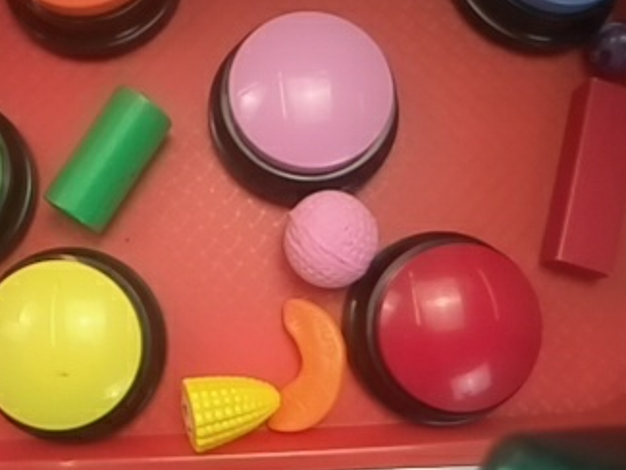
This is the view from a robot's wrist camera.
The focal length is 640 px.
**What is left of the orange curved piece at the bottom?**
It is a yellow toy ear of corn.

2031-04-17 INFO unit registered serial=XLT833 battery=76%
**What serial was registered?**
XLT833

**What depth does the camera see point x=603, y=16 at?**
33.2 cm

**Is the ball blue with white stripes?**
No, the ball in the middle is pink.

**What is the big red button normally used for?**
It is normally pressed to trigger something, such as a sound or a light.

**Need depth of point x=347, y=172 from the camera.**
29.4 cm

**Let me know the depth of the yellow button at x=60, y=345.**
24.4 cm

